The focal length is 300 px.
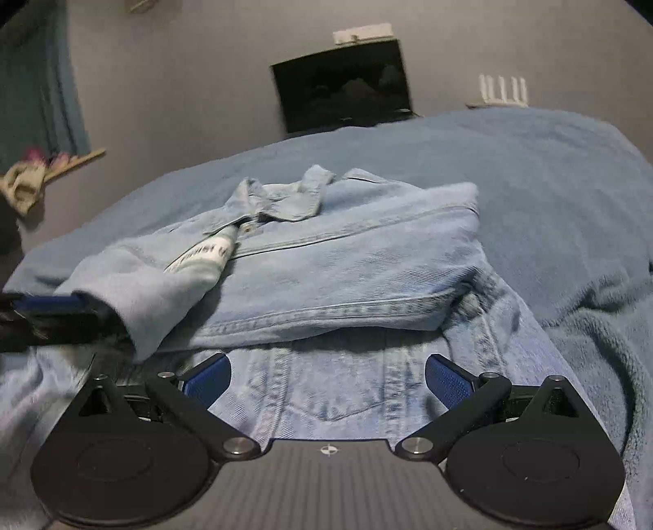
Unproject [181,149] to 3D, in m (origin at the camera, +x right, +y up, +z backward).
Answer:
(-1.287, 1.234, -2.358)

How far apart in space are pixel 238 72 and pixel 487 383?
99.95 inches

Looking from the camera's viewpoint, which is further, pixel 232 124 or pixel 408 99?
pixel 232 124

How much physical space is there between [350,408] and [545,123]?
2.766ft

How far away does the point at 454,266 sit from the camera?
201mm

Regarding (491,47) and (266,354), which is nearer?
(266,354)

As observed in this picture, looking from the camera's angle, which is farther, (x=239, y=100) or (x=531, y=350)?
(x=239, y=100)

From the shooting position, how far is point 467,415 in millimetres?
69

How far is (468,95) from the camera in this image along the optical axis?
1533 mm

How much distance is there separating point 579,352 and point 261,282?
25.3 centimetres

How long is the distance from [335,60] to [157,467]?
206.5 cm

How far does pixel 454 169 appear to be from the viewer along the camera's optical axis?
0.43m

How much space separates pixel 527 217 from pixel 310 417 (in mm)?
301

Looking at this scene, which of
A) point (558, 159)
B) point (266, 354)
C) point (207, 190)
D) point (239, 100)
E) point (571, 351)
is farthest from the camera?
point (239, 100)

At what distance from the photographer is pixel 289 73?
1.63 meters

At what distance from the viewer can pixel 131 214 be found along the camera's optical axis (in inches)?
27.49

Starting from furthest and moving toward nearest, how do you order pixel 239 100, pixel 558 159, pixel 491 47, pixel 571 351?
pixel 239 100
pixel 491 47
pixel 558 159
pixel 571 351

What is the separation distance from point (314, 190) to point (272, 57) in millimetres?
2042

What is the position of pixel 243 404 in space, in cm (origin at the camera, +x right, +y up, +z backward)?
(-5.2, -7.3, -17.9)

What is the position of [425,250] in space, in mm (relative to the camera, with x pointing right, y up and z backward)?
(76, 28, -228)

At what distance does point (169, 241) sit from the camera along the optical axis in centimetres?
39.6

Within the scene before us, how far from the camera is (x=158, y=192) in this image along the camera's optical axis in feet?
2.76

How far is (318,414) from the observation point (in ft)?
0.54
